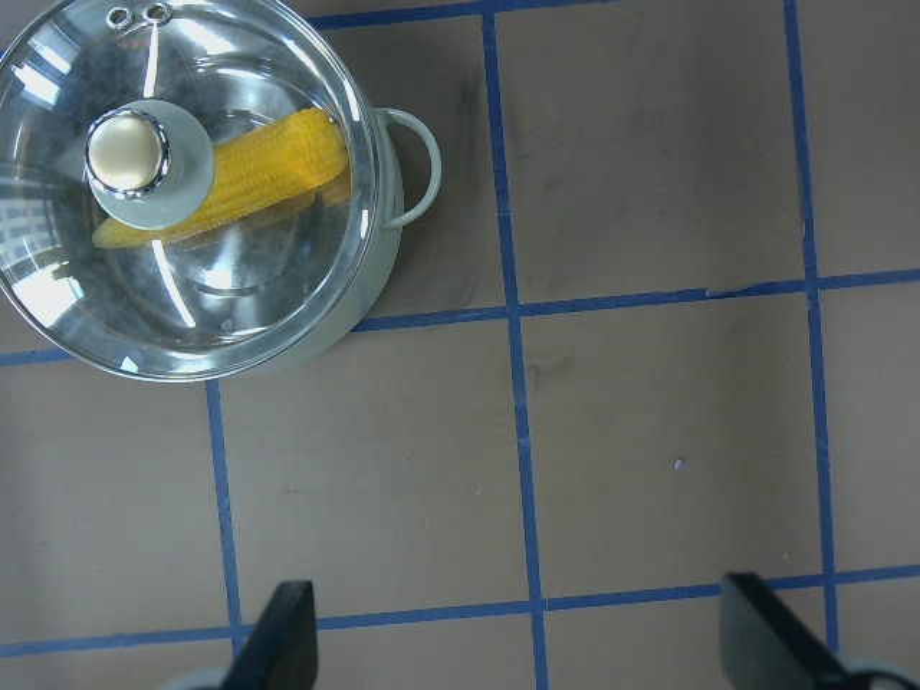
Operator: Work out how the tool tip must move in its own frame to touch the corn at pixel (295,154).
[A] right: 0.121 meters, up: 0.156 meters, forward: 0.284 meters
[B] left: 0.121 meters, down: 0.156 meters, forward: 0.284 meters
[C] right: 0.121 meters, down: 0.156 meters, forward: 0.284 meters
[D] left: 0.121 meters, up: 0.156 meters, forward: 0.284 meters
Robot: [D]
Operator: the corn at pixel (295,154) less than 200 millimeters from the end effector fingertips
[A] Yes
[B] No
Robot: [B]
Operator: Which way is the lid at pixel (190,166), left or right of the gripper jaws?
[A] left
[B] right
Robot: [A]
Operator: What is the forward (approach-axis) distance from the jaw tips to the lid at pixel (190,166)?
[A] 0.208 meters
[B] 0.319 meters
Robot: [A]
